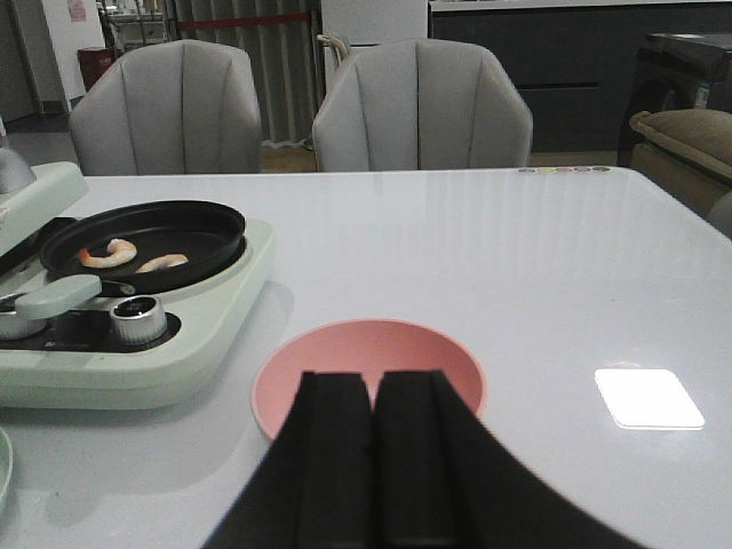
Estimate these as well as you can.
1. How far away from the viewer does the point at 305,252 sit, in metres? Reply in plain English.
Seen from the camera, the point at 305,252 lies at a depth of 0.642 m.
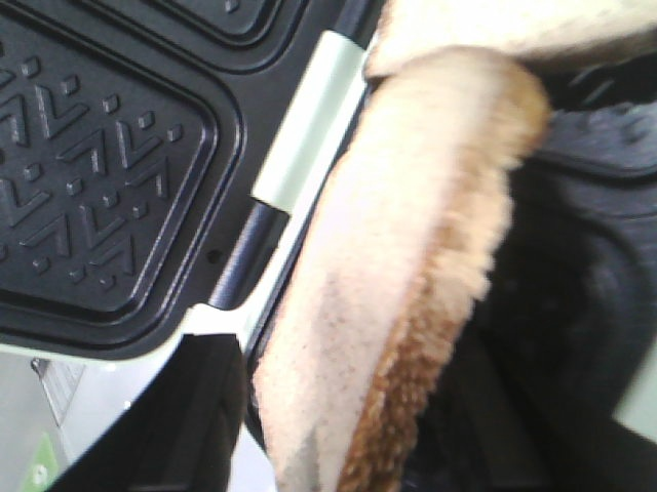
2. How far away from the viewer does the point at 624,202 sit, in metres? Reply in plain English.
Seen from the camera, the point at 624,202 lies at a depth of 0.128 m.
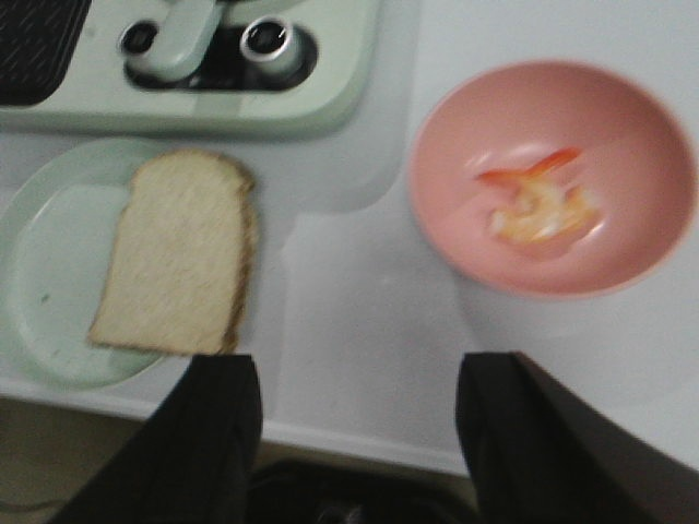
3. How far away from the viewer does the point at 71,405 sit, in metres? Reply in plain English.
Seen from the camera, the point at 71,405 lies at a depth of 0.364 m.
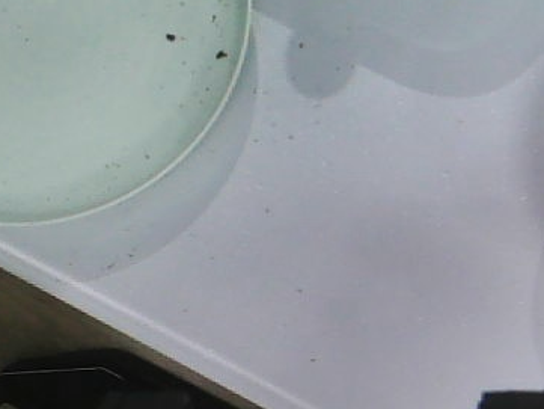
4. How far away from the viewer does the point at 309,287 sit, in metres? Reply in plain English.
Seen from the camera, the point at 309,287 lies at a depth of 0.307 m.
